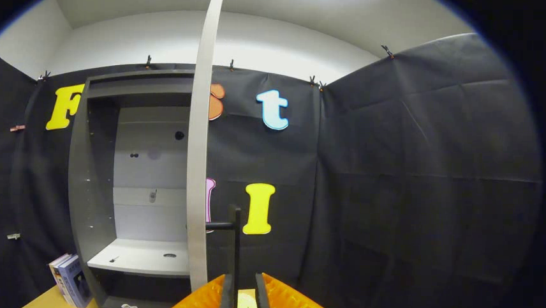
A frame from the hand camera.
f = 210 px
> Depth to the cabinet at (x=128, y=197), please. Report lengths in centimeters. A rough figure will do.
62 cm.
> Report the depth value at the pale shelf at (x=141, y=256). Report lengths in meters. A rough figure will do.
0.46 m.
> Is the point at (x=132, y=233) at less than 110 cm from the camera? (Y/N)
Y.
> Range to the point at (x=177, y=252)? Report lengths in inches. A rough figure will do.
21 in.
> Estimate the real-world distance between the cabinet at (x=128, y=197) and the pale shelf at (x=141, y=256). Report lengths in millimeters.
270 mm.
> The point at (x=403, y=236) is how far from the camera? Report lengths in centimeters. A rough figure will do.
62 cm.
